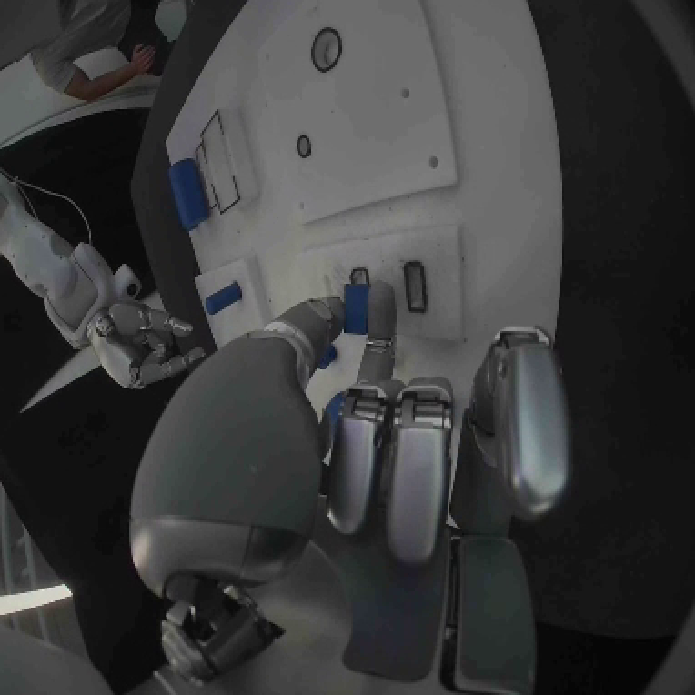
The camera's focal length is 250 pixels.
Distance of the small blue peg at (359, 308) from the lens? 13.3 centimetres
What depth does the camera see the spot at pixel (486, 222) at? 10.2 centimetres
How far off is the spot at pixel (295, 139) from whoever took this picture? 13.1 centimetres
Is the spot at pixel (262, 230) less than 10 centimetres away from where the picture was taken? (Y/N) N
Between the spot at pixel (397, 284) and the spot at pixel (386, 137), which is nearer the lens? the spot at pixel (386, 137)
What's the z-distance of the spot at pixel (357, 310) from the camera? 13.3 centimetres
